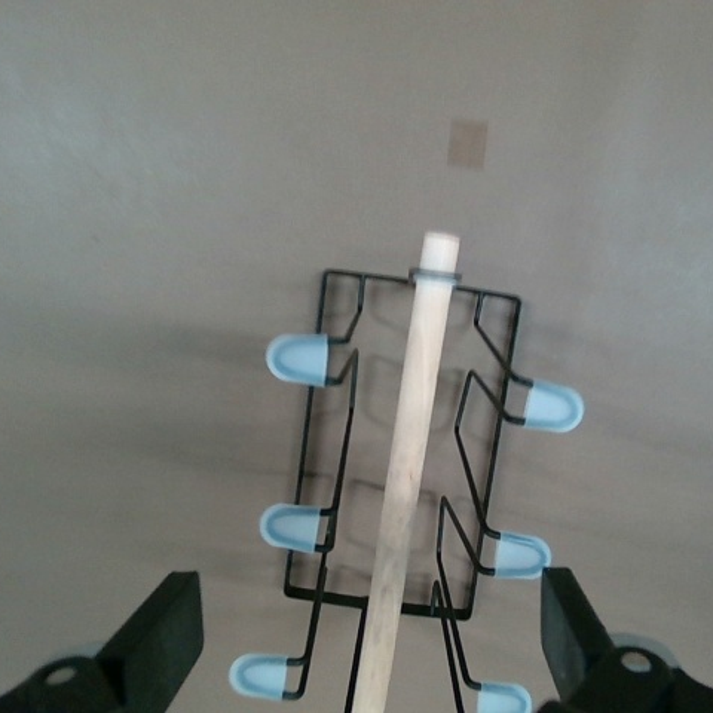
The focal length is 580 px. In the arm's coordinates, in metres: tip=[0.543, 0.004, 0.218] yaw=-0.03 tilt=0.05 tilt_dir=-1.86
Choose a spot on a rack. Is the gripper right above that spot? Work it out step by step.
Rack: at (461, 611)
Going straight down, the gripper lands at: (387, 489)
Gap right in the picture ≈ 0.041 m
Gap up in the picture ≈ -0.147 m
Picture right, in the arm's axes = (cos(yaw), sin(yaw)) = (cos(-0.03), sin(-0.03)) = (1.000, -0.030)
Picture up, in the arm's axes = (-sin(yaw), cos(yaw)) = (0.030, 1.000)
Move = gap right × picture right + gap up × picture up = 0.041 × (1.000, -0.030) + (-0.147) × (0.030, 1.000) = (0.037, -0.148) m
Goal = tip + move = (0.543, 0.004) + (0.037, -0.148) = (0.580, -0.144) m
Distance to move = √(0.037² + (-0.148)²) = 0.153 m
Lined up (within 0.02 m)? 0.153 ≥ 0.02, so no
